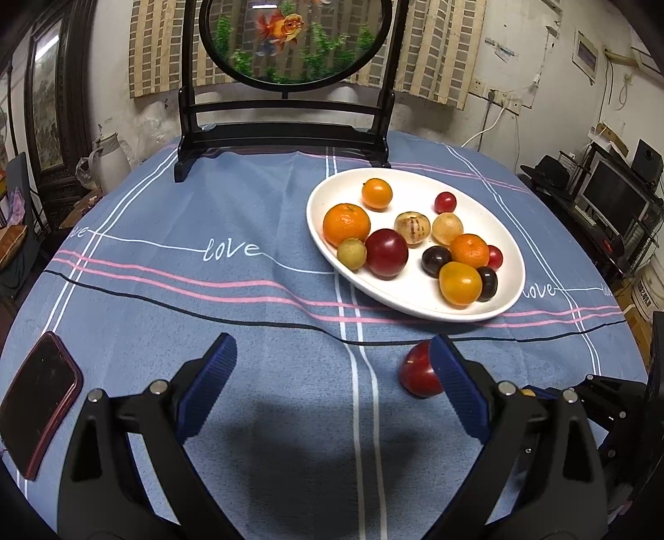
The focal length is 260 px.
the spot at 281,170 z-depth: 365 mm
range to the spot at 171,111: 829 mm
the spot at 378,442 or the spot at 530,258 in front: the spot at 378,442
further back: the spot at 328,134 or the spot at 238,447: the spot at 328,134
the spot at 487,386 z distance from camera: 69 mm
